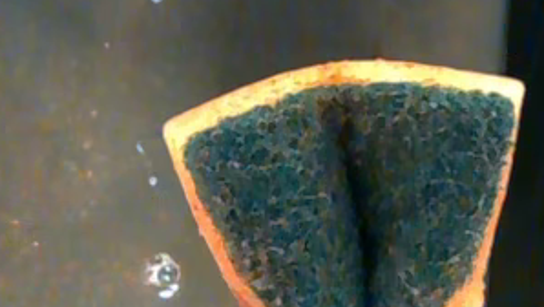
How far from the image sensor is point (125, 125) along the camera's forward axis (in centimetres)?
18.4

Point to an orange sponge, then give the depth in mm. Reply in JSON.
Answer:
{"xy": [356, 192], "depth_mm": 89}

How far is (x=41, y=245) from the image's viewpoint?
18.5 centimetres

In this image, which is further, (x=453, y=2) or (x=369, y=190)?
(x=453, y=2)

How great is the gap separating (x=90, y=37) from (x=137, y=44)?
0.014 metres

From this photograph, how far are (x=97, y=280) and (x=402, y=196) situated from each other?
0.126 metres

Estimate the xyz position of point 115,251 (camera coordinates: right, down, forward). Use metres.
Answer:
(-0.045, 0.029, 0.185)

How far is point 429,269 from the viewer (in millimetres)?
84

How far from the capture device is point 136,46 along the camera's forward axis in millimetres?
183

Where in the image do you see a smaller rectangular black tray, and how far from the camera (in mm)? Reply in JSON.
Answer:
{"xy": [46, 94], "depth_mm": 183}

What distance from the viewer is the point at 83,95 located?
0.184 metres

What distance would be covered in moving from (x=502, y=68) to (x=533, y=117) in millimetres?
22

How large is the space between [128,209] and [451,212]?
0.400 feet

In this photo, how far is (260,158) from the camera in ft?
0.277

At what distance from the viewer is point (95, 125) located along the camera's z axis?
0.603ft

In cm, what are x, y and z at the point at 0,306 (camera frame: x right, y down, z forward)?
(-7.8, 4.4, 18.6)

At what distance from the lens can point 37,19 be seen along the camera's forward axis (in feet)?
0.599

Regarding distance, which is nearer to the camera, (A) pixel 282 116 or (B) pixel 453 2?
(A) pixel 282 116

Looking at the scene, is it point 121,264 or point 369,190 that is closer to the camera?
point 369,190
